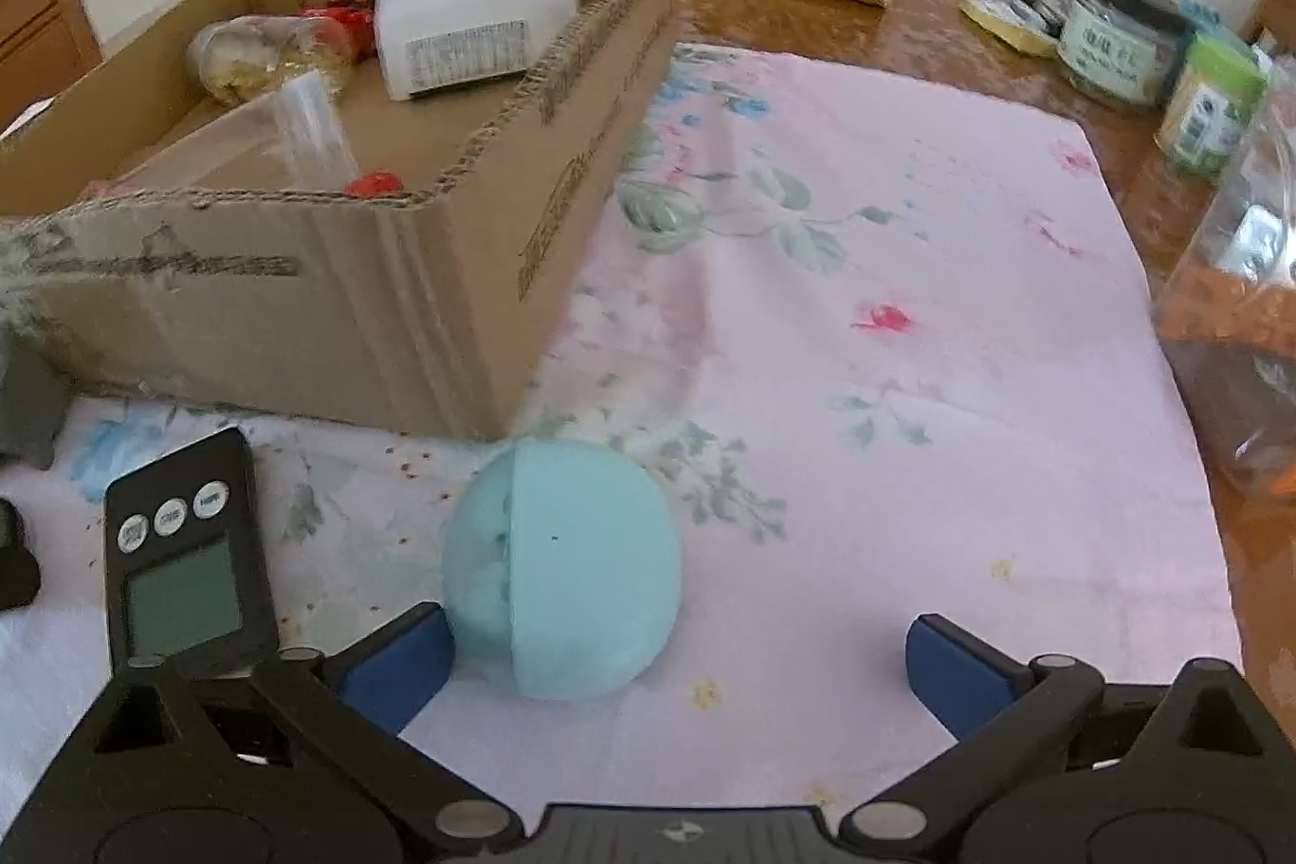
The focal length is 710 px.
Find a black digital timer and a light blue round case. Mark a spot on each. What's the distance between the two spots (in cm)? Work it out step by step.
Black digital timer: at (187, 581), depth ≈ 14.2 cm
Light blue round case: at (561, 547), depth ≈ 12.4 cm
Difference across the image ≈ 10.2 cm
Depth difference = 14.2 − 12.4 = 1.8 cm
Straight-line distance = √(difference across the image² + depth difference²) = √(10.2² + 1.8²) = 10.4 cm
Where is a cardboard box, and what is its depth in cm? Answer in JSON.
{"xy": [413, 312], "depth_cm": 13.1}
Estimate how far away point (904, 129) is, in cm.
27.5
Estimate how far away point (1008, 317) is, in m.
0.21
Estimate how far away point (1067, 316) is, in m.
0.21
